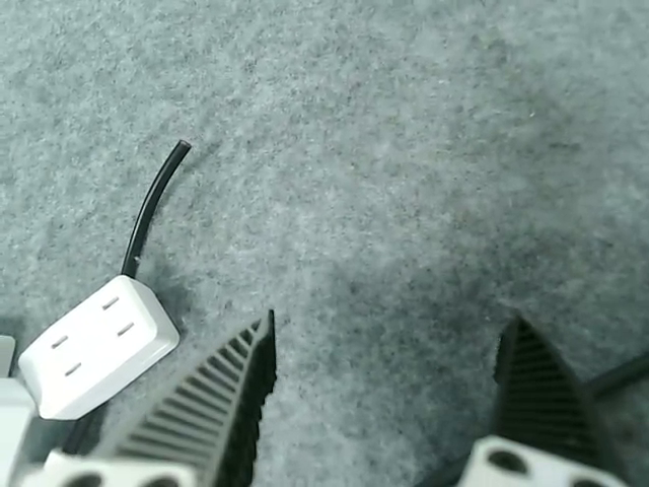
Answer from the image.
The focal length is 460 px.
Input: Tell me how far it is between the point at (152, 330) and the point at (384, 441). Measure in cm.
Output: 7.8
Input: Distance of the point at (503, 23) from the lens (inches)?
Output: 6.1
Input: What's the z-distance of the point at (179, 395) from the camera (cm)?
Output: 9.2
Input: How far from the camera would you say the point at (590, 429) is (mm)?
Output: 80
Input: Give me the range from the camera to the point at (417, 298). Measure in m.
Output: 0.141
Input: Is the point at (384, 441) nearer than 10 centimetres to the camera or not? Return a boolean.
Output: false
